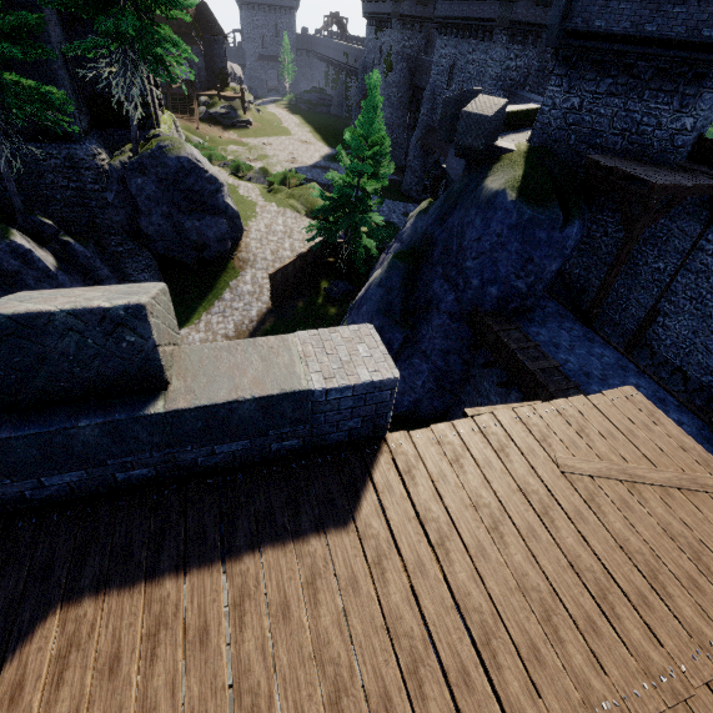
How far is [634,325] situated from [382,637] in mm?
17630

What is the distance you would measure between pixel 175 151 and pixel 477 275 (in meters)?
15.0

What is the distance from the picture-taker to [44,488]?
12.5ft

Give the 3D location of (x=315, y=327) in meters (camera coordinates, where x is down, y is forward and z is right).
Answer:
(-1.67, 22.90, -2.35)

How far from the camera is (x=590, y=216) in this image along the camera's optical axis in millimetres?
15310

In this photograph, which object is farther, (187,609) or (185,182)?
(185,182)

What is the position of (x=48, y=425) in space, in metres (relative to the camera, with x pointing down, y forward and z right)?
(0.58, 3.43, -2.62)

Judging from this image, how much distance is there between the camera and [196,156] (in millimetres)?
19597

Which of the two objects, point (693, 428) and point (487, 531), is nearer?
point (487, 531)

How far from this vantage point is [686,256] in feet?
46.3

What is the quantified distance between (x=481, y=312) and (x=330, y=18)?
87.4m

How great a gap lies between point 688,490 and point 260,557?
4879 mm

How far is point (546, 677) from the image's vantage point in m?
3.21

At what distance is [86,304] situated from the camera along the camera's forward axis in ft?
10.3

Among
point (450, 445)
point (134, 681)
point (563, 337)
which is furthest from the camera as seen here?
point (563, 337)

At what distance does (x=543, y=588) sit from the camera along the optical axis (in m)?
3.71

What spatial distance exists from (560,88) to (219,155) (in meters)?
30.8

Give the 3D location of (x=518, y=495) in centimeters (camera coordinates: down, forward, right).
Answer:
(153, 444, 180)

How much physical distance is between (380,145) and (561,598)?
73.9 feet

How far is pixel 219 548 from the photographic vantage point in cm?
376

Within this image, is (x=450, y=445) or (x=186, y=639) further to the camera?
(x=450, y=445)

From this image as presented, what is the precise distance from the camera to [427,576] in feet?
12.2

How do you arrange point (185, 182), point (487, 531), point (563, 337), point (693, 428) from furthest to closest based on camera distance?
point (185, 182), point (563, 337), point (693, 428), point (487, 531)
